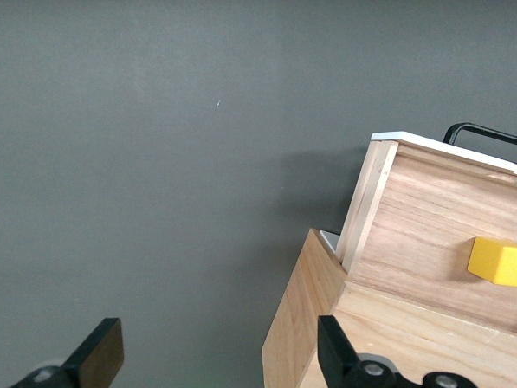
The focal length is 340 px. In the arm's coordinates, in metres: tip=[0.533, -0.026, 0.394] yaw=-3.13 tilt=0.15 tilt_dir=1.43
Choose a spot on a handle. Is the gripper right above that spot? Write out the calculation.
Handle: pixel (471, 127)
Spot straight below the gripper: (241, 192)
Gap right in the image: about 0.279 m
Gap up in the image: about 0.098 m
Image right, in the arm's axes = (cos(yaw), sin(yaw)) = (cos(-3.13), sin(-3.13)) = (-1.000, -0.012)
Image up, in the arm's axes = (-sin(yaw), cos(yaw)) = (0.012, -1.000)
Move = gap right * image right + gap up * image up = 0.279 * (-1.000, -0.012) + 0.098 * (0.012, -1.000) = (-0.278, -0.101) m
New position = tip + move = (0.533, -0.026) + (-0.278, -0.101) = (0.255, -0.127) m
Length of the move = sqrt((-0.278)^2 + (-0.101)^2) = 0.296 m
Lined up (within 0.02 m)? 0.296 >= 0.02, so no
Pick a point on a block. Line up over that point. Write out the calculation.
Block: pixel (493, 261)
Spot straight below the gripper: (241, 192)
Gap right in the image: about 0.322 m
Gap up in the image: about -0.069 m
Image right, in the arm's axes = (cos(yaw), sin(yaw)) = (cos(-3.13), sin(-3.13)) = (-1.000, -0.012)
Image up, in the arm's axes = (-sin(yaw), cos(yaw)) = (0.012, -1.000)
Move = gap right * image right + gap up * image up = 0.322 * (-1.000, -0.012) + (-0.069) * (0.012, -1.000) = (-0.323, 0.065) m
New position = tip + move = (0.533, -0.026) + (-0.323, 0.065) = (0.210, 0.039) m
Length of the move = sqrt((-0.323)^2 + 0.065^2) = 0.329 m
Lined up already (within 0.02 m)? 0.329 >= 0.02, so no
